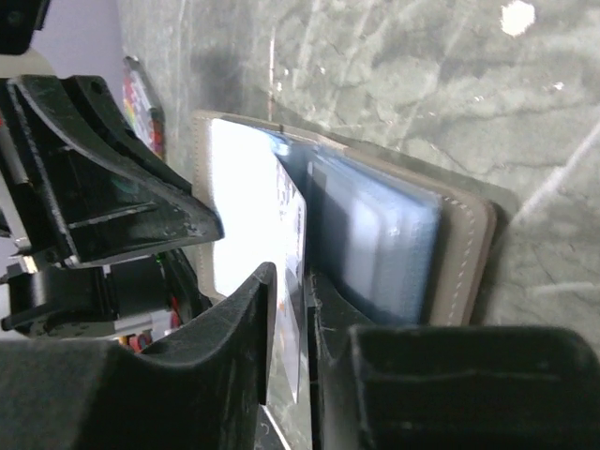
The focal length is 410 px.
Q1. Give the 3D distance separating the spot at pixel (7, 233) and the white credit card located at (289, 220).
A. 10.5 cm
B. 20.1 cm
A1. B. 20.1 cm

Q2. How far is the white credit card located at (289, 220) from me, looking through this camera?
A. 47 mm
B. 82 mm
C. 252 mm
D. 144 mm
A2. D. 144 mm

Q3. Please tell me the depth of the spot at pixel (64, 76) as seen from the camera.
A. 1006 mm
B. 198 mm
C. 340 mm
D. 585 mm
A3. D. 585 mm

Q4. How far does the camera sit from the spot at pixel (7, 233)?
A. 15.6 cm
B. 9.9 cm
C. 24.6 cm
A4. C. 24.6 cm

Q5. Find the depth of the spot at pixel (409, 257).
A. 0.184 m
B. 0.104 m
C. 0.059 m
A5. B. 0.104 m

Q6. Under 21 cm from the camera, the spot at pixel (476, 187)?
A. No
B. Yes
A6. B. Yes

